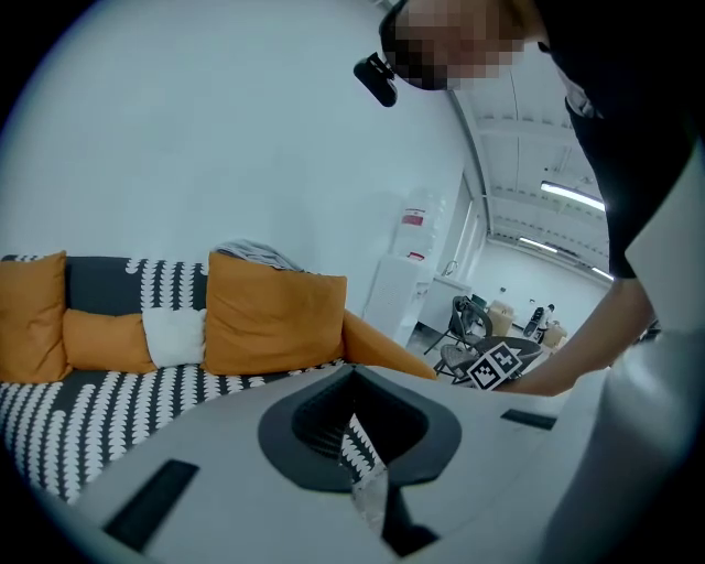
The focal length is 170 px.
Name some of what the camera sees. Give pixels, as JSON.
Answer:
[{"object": "wall", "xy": [220, 132]}, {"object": "strip lights", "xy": [573, 195]}]

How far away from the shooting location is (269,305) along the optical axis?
0.483 m

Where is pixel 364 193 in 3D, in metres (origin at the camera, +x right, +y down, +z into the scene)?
(0.070, -0.485, 0.835)

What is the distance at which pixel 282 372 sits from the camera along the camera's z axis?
0.470 meters

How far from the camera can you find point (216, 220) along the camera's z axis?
18.05 inches

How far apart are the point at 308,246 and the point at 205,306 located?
0.478 meters

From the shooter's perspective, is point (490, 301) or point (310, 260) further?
point (490, 301)

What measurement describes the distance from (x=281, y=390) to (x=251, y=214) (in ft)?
2.108

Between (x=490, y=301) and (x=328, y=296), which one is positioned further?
(x=490, y=301)

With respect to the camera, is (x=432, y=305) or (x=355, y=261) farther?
(x=432, y=305)

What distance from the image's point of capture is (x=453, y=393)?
0.065 m

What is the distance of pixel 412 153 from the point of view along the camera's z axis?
0.970 metres

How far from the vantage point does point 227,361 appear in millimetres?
388

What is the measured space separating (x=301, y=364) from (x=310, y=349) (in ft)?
0.184

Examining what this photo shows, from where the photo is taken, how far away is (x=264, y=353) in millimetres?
444

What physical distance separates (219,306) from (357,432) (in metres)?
0.516

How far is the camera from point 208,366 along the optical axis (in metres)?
0.371

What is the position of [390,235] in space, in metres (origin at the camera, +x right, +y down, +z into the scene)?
(0.269, -0.327, 1.096)
